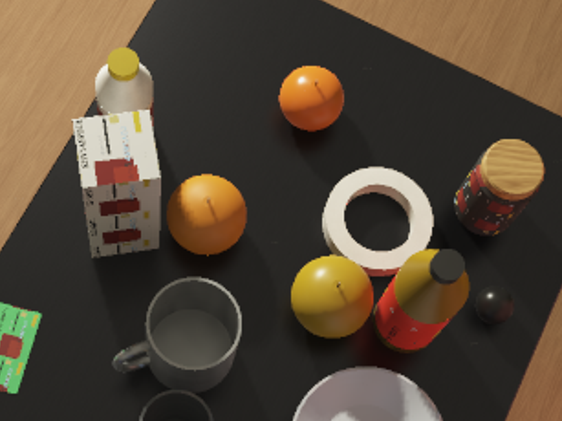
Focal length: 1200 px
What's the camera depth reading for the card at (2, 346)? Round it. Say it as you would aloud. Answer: one hundred twenty centimetres
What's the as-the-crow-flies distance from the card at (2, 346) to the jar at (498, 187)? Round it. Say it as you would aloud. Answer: fifty-two centimetres
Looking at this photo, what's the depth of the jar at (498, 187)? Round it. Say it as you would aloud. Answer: one hundred nineteen centimetres
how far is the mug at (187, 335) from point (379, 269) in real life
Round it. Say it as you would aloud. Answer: twenty-one centimetres
